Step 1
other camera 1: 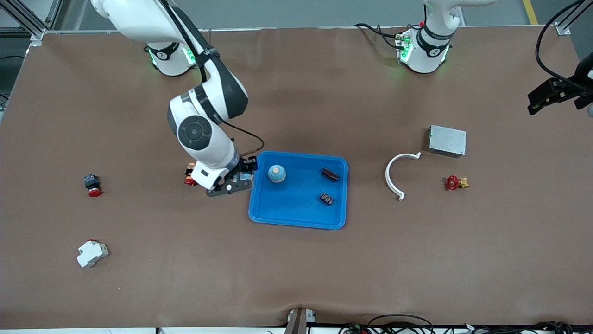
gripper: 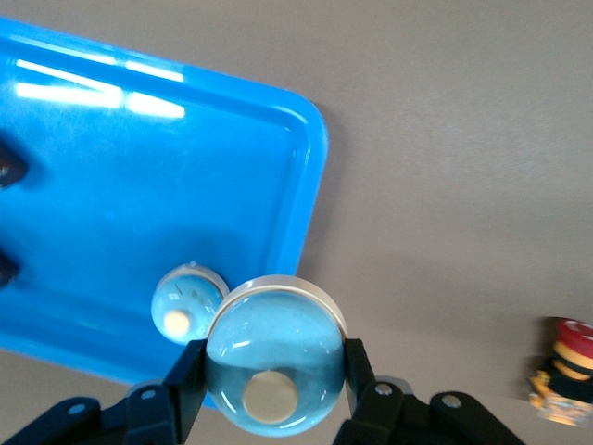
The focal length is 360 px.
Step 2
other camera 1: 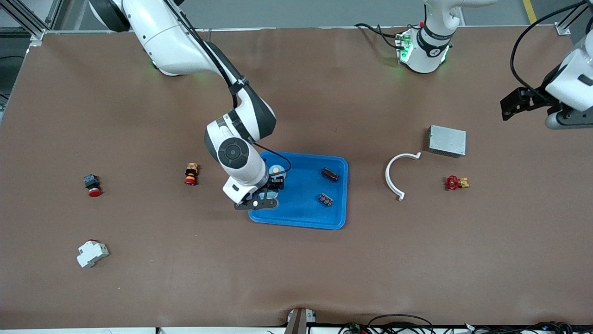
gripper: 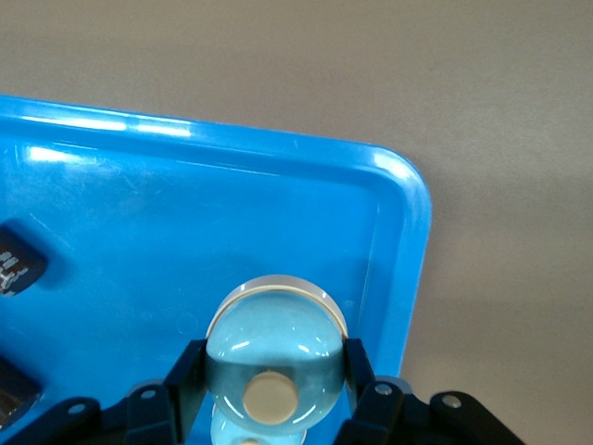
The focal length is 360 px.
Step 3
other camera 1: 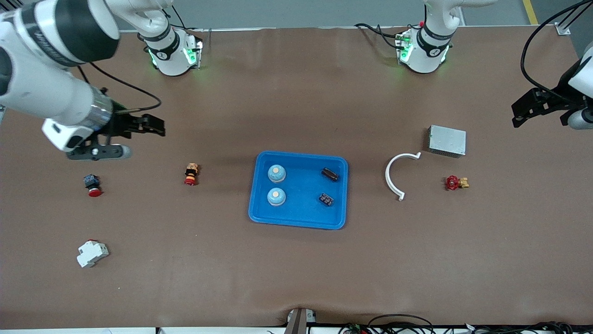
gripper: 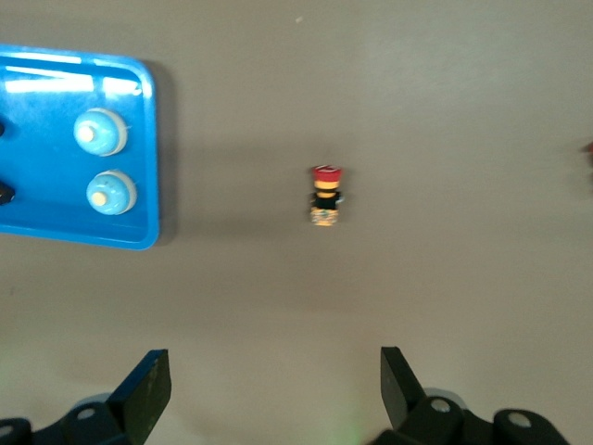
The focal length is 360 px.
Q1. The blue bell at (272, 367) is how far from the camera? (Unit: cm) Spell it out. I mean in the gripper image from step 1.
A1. Thirteen centimetres.

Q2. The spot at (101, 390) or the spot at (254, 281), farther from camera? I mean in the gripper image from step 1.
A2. The spot at (101, 390).

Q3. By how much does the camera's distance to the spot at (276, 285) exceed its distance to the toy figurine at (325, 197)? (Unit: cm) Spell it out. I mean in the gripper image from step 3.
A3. Eight centimetres.

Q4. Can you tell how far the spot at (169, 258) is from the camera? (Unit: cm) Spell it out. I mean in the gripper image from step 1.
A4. Thirty-one centimetres.

